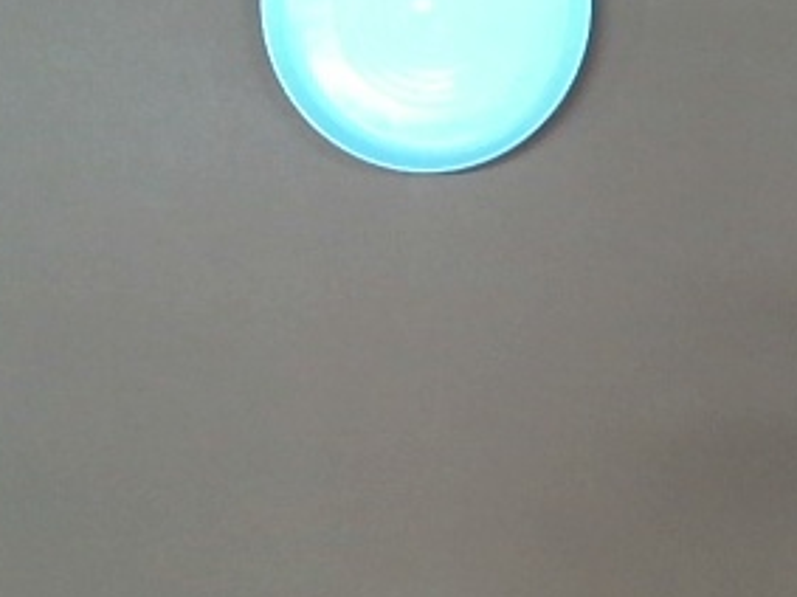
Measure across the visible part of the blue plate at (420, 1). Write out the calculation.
Physical size ≈ 18.4 cm
Endpoints: (263, 1), (590, 1)
Size in the image = 590 - 263 = 327 px
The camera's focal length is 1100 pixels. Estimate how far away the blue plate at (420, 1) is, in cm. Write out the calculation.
Distance from the camera = focal length · physical size / size in the image = 1100 · 18.4 / 327 = 61.9 cm
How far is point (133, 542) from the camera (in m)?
0.671
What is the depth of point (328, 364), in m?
0.654
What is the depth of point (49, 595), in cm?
67.7
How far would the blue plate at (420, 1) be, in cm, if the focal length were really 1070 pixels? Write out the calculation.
Distance from the camera = focal length · physical size / size in the image = 1070 · 18.4 / 327 = 60.2 cm
